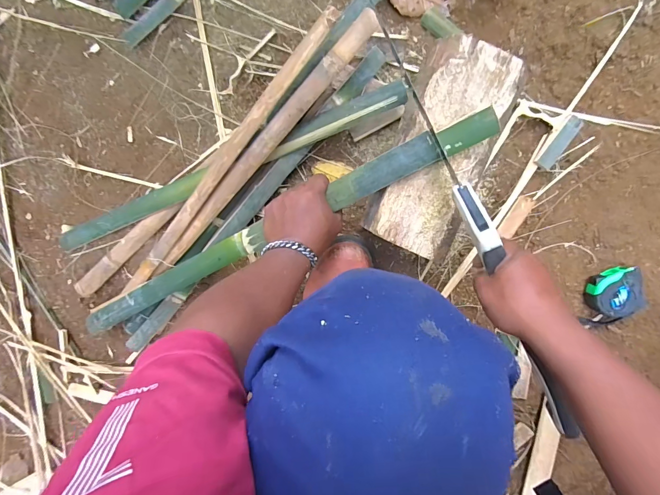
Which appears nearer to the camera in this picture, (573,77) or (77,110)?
(573,77)

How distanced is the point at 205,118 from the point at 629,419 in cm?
65.8

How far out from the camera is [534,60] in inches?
20.67

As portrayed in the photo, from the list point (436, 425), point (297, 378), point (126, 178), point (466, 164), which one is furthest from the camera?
point (126, 178)

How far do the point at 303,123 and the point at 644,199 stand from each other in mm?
538

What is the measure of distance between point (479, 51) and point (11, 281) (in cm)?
90.1

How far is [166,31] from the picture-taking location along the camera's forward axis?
605 millimetres

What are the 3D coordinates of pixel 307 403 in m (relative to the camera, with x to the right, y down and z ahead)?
(-0.011, 0.076, 0.167)

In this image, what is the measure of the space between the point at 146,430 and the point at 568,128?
62.5 centimetres

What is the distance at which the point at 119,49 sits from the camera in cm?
61.2

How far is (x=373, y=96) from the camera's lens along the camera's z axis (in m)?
0.522

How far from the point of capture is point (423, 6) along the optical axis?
534 millimetres

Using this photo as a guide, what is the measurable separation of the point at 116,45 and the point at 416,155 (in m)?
0.579

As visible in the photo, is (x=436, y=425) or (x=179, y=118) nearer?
(x=436, y=425)

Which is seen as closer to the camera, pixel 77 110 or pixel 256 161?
pixel 256 161

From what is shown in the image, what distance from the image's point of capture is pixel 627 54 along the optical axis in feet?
1.651

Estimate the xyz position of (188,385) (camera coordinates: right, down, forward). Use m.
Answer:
(-0.086, 0.084, 0.208)

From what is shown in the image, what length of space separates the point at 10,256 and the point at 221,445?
0.757 metres

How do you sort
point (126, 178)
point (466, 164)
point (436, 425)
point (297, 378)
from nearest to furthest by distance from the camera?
point (436, 425), point (297, 378), point (466, 164), point (126, 178)

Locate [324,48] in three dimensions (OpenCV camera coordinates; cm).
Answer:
(-0.9, -30.8, 53.1)

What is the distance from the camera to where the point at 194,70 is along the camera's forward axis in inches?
23.95

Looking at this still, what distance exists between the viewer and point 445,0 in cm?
53.5

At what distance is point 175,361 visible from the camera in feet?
0.741
